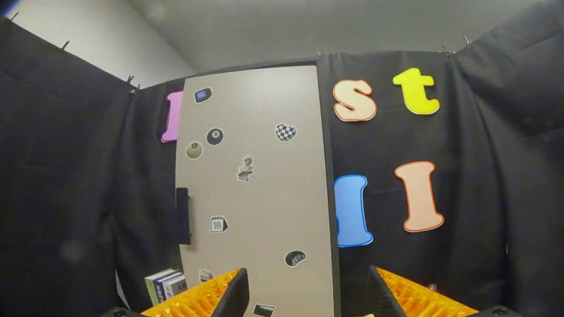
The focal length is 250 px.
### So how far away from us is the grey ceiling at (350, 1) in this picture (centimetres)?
166.3

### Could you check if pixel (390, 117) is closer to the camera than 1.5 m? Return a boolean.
true

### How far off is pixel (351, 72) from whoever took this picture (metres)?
0.999

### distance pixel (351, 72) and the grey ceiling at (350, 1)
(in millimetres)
1343

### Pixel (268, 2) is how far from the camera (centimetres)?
177.7

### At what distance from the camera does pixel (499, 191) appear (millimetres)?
670

